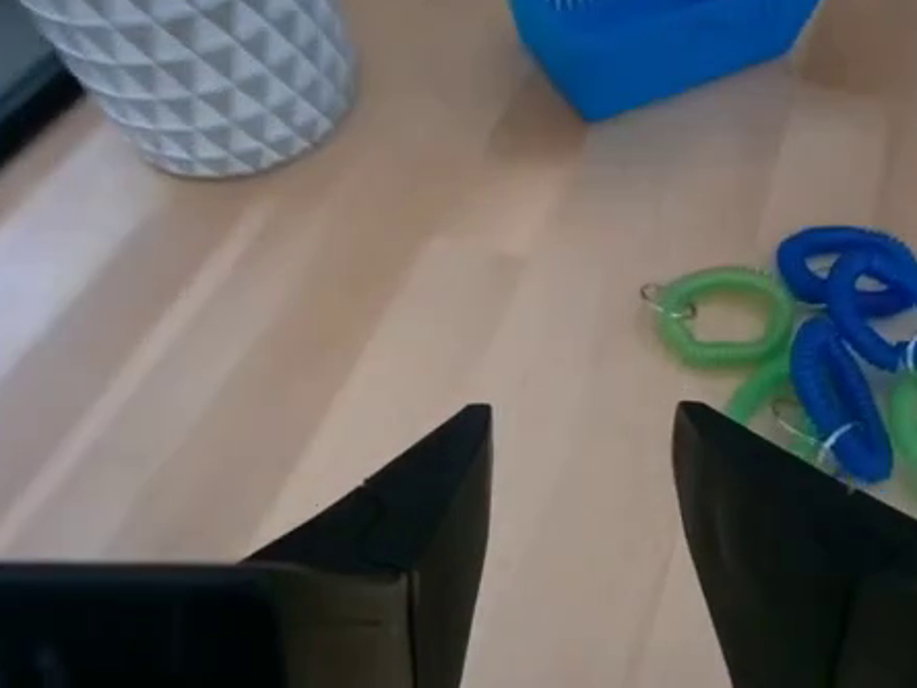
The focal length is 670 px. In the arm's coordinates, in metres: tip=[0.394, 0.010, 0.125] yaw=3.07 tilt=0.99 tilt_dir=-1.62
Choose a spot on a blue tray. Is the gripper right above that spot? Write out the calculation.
Blue tray: pixel (670, 19)
Spot straight below the gripper: (568, 626)
Gap right in the image ≈ 0.054 m
Gap up in the image ≈ 0.243 m
Image right, in the arm's axes = (cos(yaw), sin(yaw)) = (cos(3.07), sin(3.07)) = (-0.997, 0.072)
Image up, in the arm's axes = (-sin(yaw), cos(yaw)) = (-0.072, -0.997)
Move = gap right × image right + gap up × image up = 0.054 × (-0.997, 0.072) + 0.243 × (-0.072, -0.997) = (-0.071, -0.238) m
Goal = tip + move = (0.394, 0.010) + (-0.071, -0.238) = (0.323, -0.228) m
Length of the move = √((-0.071)² + (-0.238)²) = 0.248 m
Lined up (within 0.02 m)? 0.248 ≥ 0.02, so no
